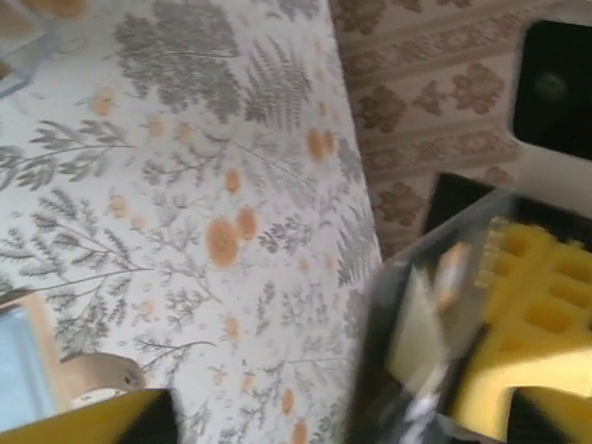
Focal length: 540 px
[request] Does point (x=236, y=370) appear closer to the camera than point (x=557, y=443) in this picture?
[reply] no
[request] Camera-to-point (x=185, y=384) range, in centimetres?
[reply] 37.7 centimeters
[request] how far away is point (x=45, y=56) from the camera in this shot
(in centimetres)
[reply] 30.9 centimeters
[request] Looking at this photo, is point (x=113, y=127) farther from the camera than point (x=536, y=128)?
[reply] yes
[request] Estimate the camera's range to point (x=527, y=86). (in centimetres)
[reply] 16.6 centimeters
